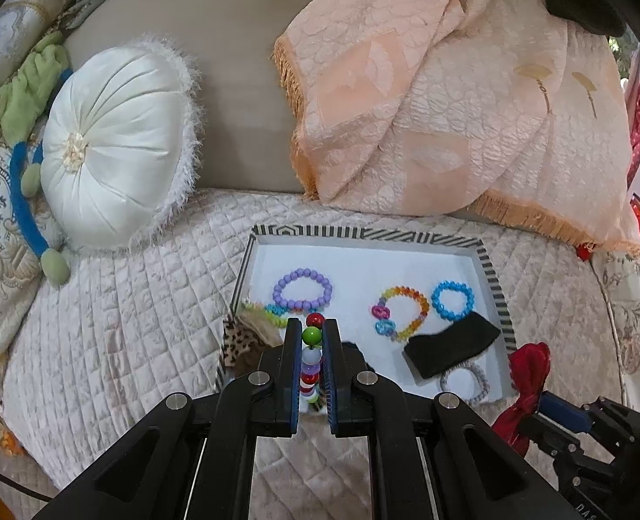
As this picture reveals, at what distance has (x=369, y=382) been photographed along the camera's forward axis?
0.249ft

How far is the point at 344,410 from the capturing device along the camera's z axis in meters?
0.07

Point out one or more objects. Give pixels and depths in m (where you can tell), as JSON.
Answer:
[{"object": "striped tray", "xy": [492, 279], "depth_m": 0.307}, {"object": "multicoloured bead bracelet", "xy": [312, 335]}]

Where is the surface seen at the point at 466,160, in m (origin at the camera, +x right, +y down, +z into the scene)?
(0.214, -0.145, 0.329)

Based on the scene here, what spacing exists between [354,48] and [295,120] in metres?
0.15

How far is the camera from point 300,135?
333 millimetres

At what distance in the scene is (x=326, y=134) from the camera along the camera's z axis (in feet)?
1.09

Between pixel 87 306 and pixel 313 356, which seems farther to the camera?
pixel 87 306

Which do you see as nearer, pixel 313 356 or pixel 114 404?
pixel 313 356

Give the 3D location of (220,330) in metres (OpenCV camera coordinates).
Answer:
(-0.118, 0.085, 0.297)

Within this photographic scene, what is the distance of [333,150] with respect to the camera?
0.37m

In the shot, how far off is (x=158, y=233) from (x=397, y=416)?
1.395 feet

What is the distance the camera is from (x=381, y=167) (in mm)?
390

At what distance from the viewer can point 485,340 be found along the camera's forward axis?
0.815ft

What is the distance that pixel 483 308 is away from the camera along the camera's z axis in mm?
311

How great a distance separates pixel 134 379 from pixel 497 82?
2.093 ft

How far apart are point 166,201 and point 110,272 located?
15.7cm

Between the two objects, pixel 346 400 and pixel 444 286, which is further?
pixel 444 286
